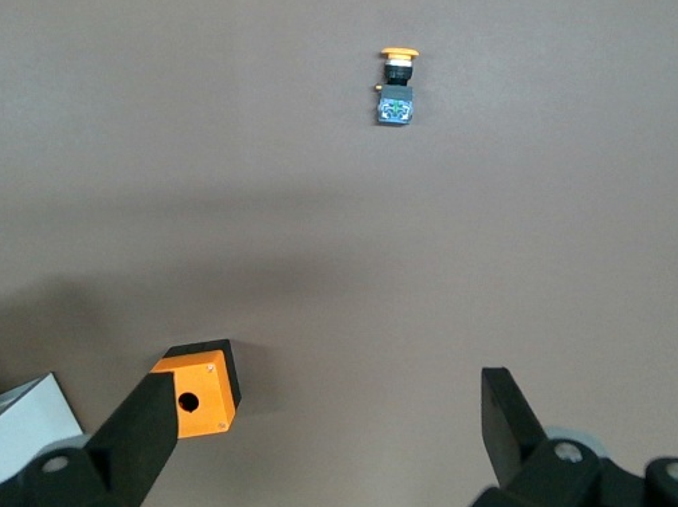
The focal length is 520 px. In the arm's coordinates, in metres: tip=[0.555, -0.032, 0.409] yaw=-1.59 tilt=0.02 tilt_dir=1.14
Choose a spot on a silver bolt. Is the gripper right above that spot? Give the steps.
Silver bolt: at (567, 452)
Where the gripper would land: (357, 204)
Gap right in the picture ≈ 0.053 m
Gap up in the picture ≈ 0.012 m (as if seen from straight overhead; perspective puts the point's pixel below the landing spot)
Picture right, in the arm's axes = (cos(yaw), sin(yaw)) = (cos(-1.59), sin(-1.59)) = (-0.019, -1.000)
Picture up, in the arm's axes = (-sin(yaw), cos(yaw)) = (1.000, -0.019)
Move = gap right * picture right + gap up * picture up = 0.053 * (-0.019, -1.000) + 0.012 * (1.000, -0.019) = (0.011, -0.053) m
Goal = tip + move = (0.555, -0.032) + (0.011, -0.053) = (0.566, -0.085) m
Distance to move = sqrt(0.011^2 + (-0.053)^2) = 0.054 m
Lined up (within 0.02 m)? 0.054 >= 0.02, so no
